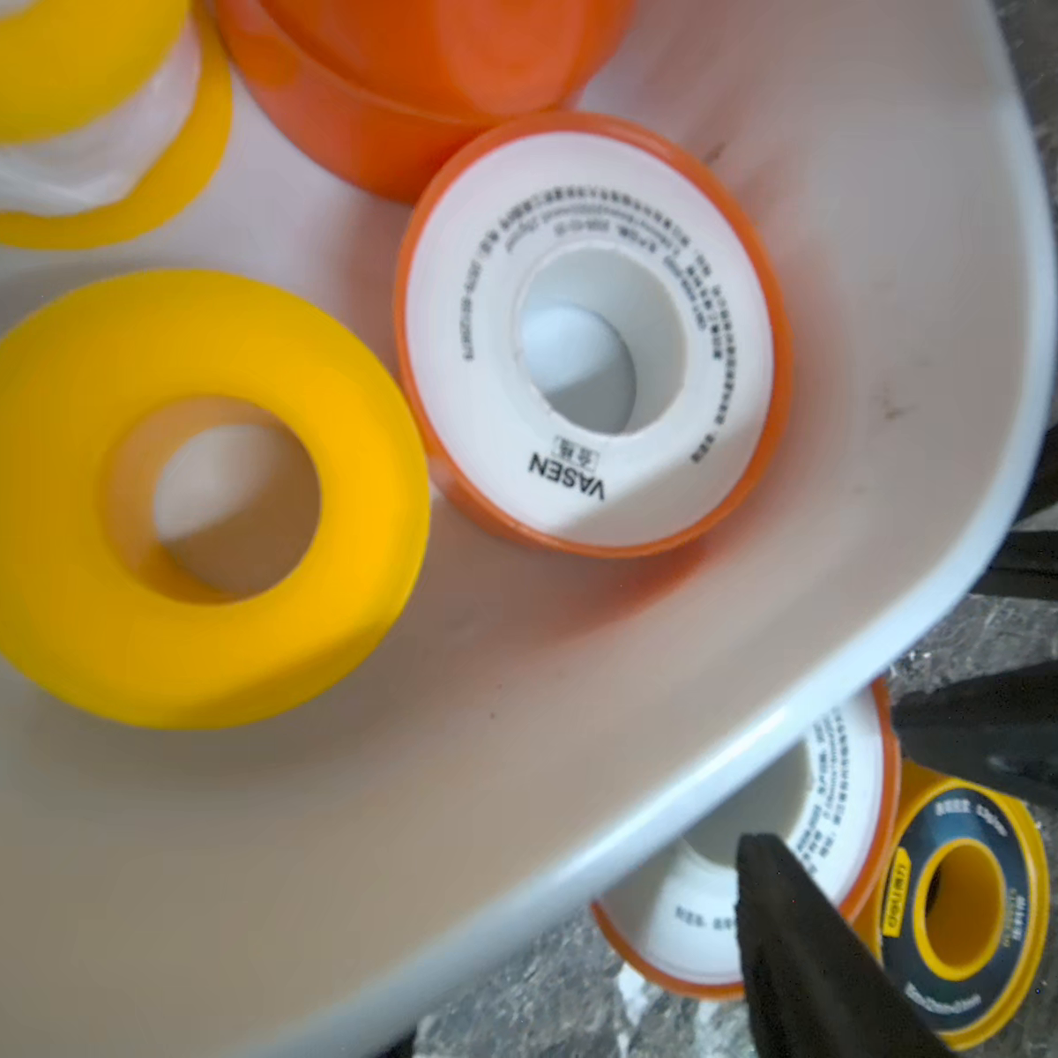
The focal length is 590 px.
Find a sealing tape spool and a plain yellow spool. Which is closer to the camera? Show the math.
Sealing tape spool: at (571, 214), depth ≈ 10.2 cm
Plain yellow spool: at (119, 368), depth ≈ 7.7 cm
Depths: 7.7 < 10.2
Closer to the camera: plain yellow spool
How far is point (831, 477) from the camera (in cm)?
10.0
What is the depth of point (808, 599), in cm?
7.9
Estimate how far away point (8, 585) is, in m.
0.072
